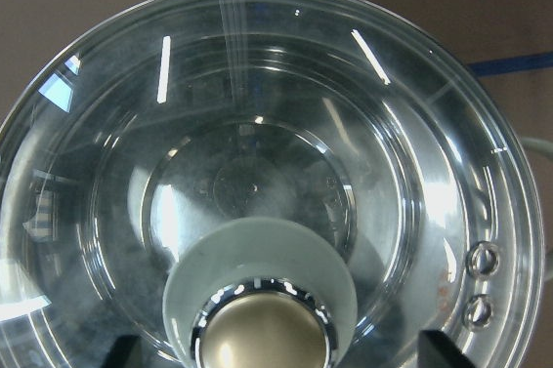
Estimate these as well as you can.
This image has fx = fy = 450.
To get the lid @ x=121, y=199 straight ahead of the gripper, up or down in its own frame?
up
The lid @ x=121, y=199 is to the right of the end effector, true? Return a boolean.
false
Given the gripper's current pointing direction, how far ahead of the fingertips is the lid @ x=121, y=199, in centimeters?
11.2 cm
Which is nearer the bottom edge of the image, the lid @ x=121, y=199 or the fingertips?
the fingertips
